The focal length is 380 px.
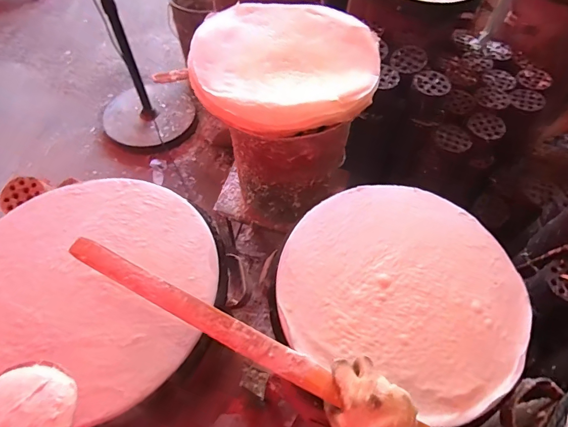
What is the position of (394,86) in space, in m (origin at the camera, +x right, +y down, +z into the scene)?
(0.289, -0.331, 0.976)

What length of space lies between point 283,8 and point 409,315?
0.721 m

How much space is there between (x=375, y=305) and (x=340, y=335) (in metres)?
0.068

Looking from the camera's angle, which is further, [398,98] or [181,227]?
[398,98]

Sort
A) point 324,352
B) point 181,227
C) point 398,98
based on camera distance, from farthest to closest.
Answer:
point 398,98 → point 181,227 → point 324,352

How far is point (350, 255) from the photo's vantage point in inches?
23.35

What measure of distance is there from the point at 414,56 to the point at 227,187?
63.0 centimetres

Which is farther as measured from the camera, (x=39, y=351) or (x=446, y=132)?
(x=446, y=132)

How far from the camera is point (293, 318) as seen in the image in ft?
1.779

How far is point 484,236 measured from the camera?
62.5cm

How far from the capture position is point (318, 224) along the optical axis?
24.61 inches

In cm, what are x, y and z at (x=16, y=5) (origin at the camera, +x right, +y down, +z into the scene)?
(-143.7, -112.2, 216.3)

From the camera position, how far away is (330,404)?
454mm

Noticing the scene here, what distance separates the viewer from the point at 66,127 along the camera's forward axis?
172.9 cm

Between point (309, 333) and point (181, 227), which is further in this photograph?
point (181, 227)

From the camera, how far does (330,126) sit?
727mm

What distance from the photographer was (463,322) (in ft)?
1.773

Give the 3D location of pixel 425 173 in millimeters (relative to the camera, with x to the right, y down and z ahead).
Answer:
(408, -115, 1067)

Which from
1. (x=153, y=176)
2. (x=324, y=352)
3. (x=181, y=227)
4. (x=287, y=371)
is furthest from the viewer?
(x=153, y=176)

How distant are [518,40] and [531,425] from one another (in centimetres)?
112.9

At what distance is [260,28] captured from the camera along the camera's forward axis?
0.826m

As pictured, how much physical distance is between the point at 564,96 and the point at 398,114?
74.4 cm

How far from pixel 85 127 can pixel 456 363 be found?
5.687ft
